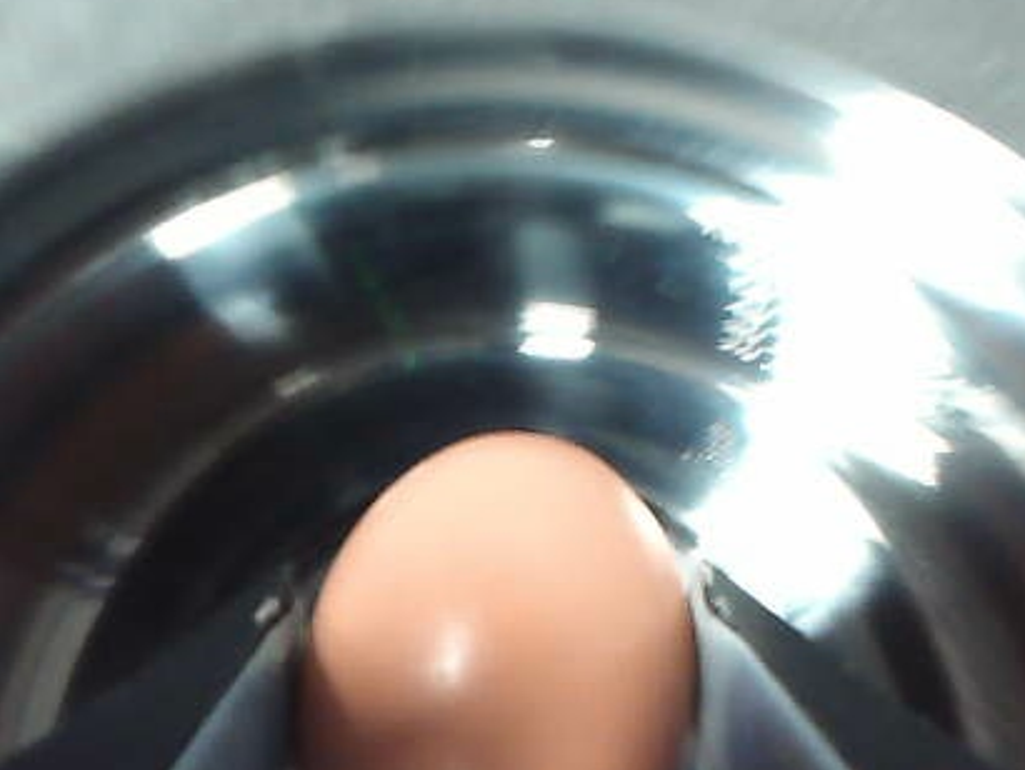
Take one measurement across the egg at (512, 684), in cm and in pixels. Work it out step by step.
Real size ≈ 4.0 cm
Edge pixels: (297, 724), (693, 652)
Size in pixels = √((693 - 297)² + (724 - 652)²) = 402 px
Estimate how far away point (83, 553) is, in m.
0.230
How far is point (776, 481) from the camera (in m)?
0.221
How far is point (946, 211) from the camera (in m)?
0.181
